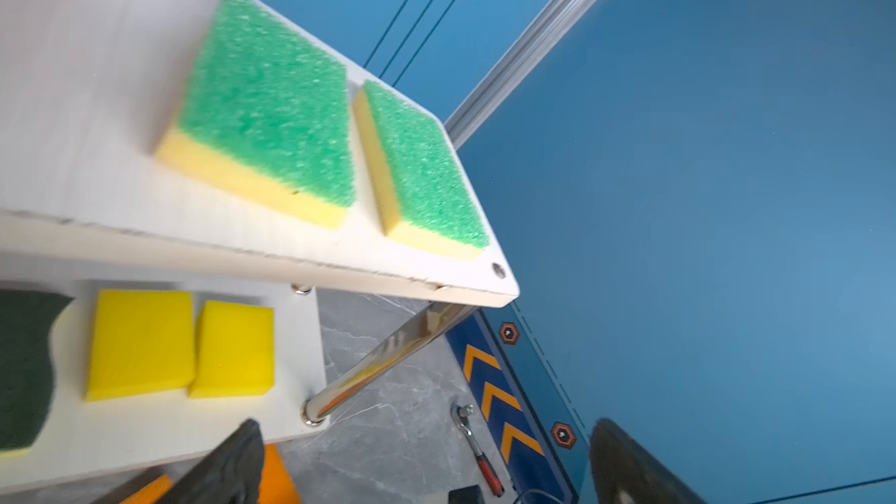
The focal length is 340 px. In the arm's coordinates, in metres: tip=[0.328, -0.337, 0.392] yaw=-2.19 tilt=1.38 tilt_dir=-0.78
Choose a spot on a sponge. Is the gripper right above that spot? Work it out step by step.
Sponge: at (254, 137)
Spot straight below the gripper: (372, 468)
Error right in the picture ≈ -0.077 m
Error up in the picture ≈ 0.081 m
Picture right, in the arm's axes = (cos(yaw), sin(yaw)) = (cos(-2.19), sin(-2.19)) = (-0.580, -0.814)
Picture up, in the arm's axes = (-sin(yaw), cos(yaw)) = (0.814, -0.580)
Move = error right × picture right + error up × picture up = -0.077 × (-0.580, -0.814) + 0.081 × (0.814, -0.580) = (0.111, 0.016) m
New position = tip + move = (0.328, -0.337) + (0.111, 0.016) = (0.439, -0.321) m
Distance to move = √(0.111² + 0.016²) = 0.112 m
Lined up (within 0.02 m)? 0.112 ≥ 0.02, so no
